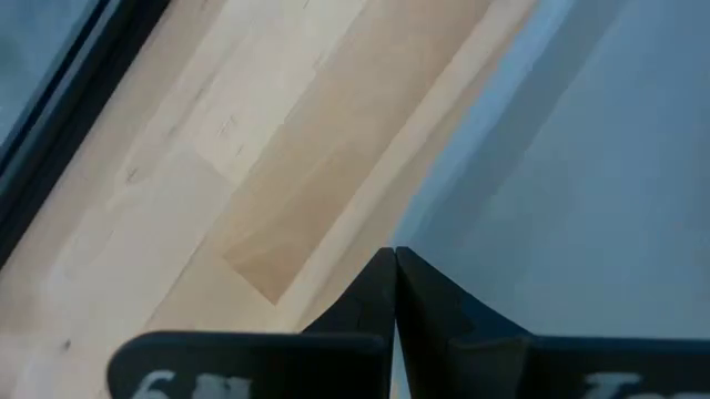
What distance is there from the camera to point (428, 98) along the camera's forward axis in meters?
0.142

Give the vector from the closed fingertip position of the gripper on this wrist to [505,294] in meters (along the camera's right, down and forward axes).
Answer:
(0.039, 0.012, 0.011)

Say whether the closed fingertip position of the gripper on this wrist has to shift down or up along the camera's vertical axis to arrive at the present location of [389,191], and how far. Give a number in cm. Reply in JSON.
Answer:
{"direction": "up", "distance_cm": 2.3}

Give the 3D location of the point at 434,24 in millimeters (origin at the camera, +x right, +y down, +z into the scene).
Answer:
(31, -72, 145)

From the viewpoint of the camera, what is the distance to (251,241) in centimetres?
15.8

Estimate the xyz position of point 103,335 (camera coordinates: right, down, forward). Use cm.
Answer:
(-12.6, 6.6, 17.6)

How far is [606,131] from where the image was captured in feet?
0.383

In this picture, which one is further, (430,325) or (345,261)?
(345,261)

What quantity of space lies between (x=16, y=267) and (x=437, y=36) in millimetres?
253

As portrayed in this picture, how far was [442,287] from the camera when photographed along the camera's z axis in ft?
0.253

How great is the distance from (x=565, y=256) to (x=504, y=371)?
0.090 meters

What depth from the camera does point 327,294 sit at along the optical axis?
0.475ft

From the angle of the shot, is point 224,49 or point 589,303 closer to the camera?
point 589,303

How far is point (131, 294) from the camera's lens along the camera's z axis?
0.572 ft

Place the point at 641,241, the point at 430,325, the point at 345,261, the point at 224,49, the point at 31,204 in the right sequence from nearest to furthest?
the point at 430,325, the point at 641,241, the point at 345,261, the point at 224,49, the point at 31,204

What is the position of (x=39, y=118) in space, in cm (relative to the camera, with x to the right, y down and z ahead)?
(-16.4, -4.3, 18.2)

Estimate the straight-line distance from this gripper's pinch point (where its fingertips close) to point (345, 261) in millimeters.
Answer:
38

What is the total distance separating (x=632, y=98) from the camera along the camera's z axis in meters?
0.115

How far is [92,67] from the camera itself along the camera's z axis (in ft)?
0.604

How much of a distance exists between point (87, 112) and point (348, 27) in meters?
0.149

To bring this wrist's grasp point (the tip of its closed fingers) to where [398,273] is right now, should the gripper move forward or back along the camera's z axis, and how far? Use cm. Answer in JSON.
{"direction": "back", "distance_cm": 2.2}

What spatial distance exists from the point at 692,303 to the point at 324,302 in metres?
0.121

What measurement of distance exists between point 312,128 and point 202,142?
5.8 centimetres

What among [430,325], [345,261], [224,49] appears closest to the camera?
[430,325]

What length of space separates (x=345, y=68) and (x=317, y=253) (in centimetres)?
8.0

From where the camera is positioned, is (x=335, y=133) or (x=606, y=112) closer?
(x=606, y=112)

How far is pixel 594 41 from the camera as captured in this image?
0.399 ft
